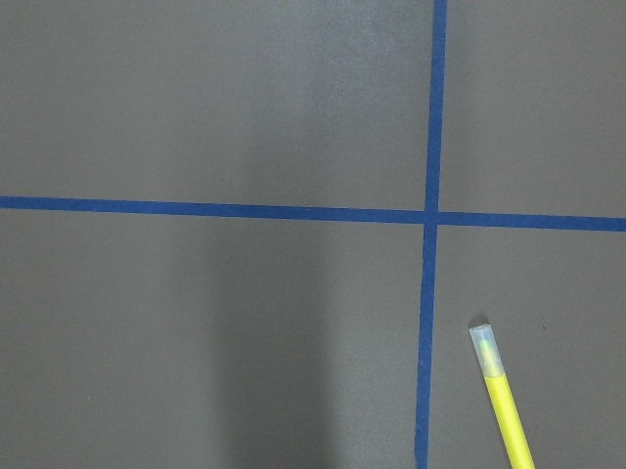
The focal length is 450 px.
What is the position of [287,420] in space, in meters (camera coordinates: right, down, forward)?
(-0.020, 0.147, 0.353)

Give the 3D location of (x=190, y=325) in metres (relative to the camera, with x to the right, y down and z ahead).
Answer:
(-0.098, 0.074, 0.359)

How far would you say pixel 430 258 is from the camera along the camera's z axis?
343mm

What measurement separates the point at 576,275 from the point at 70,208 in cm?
39.7

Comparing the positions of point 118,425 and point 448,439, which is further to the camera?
point 118,425

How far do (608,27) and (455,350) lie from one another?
26.5cm

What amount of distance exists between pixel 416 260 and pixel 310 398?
135 mm

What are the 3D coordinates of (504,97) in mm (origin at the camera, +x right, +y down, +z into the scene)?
(143, -102, 338)

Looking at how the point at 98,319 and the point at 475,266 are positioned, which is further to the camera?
the point at 98,319

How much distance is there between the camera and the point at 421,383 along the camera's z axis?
13.51 inches

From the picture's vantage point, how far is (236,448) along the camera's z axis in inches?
14.02

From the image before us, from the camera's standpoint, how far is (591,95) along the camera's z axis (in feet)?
1.09

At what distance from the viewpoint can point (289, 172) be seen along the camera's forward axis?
35.3 cm

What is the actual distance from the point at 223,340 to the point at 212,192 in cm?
11.7

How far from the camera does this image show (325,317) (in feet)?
1.15

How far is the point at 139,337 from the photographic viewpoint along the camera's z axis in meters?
0.36

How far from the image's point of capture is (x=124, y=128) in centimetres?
36.4

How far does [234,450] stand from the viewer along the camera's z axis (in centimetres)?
35.6

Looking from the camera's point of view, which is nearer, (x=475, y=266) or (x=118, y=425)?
(x=475, y=266)

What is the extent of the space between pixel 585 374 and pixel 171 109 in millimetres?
376

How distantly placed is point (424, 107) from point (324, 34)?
0.317 ft
